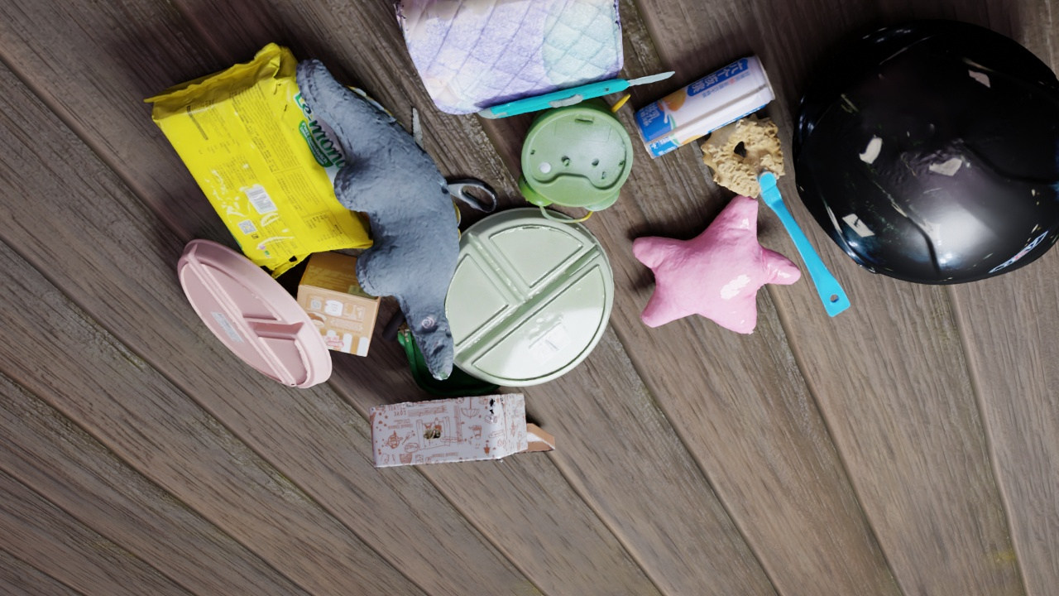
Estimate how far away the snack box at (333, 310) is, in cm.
93.7
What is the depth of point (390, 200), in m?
0.757
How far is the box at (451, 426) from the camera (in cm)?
103.0
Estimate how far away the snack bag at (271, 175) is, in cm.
80.1
